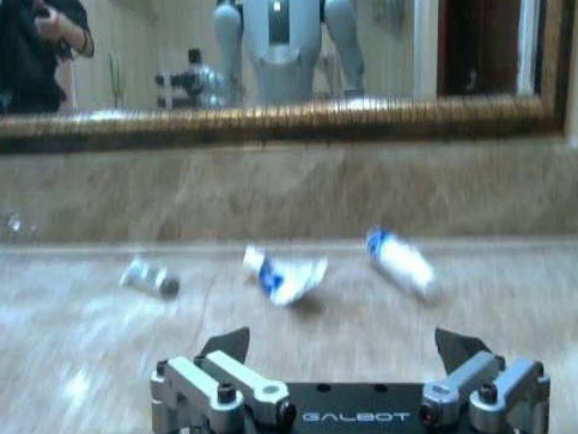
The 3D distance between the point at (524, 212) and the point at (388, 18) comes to 235.9 cm.
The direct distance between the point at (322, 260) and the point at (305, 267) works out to 3.2 cm.
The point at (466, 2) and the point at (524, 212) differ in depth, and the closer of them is the point at (524, 212).
